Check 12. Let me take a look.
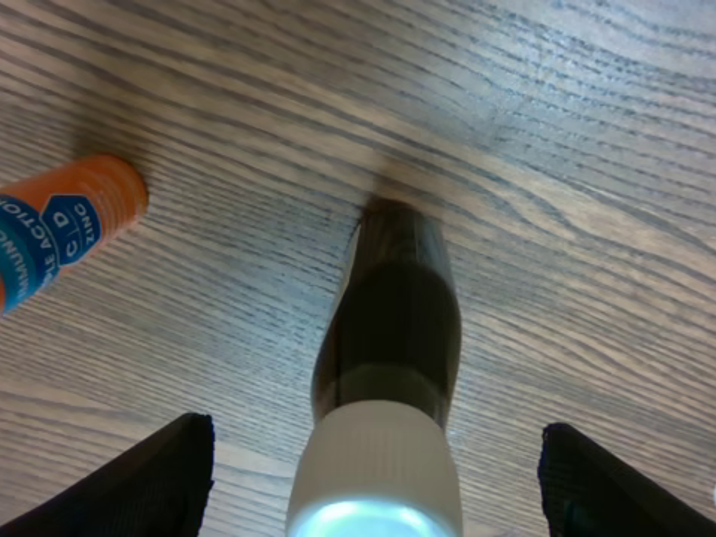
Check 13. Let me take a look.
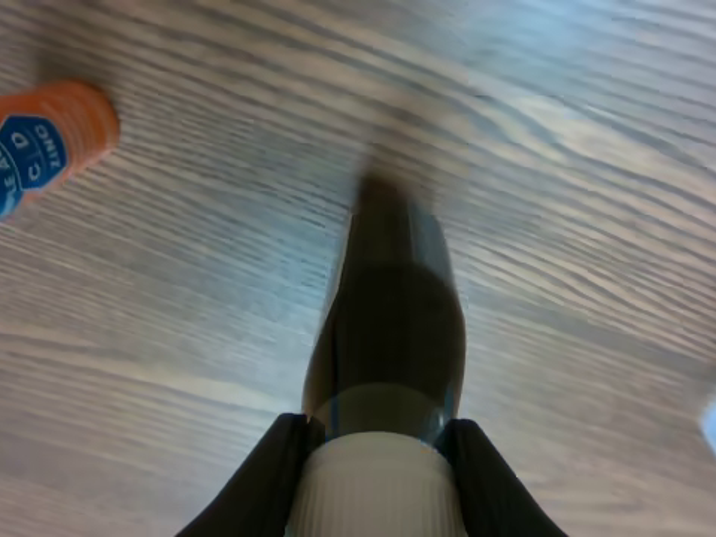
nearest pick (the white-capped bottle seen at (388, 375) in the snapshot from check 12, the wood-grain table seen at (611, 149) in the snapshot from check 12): white-capped bottle
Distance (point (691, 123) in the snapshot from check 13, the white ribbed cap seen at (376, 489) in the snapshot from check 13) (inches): 5.9
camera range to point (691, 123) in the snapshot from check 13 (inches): 5.8
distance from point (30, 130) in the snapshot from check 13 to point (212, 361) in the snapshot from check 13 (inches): 4.7
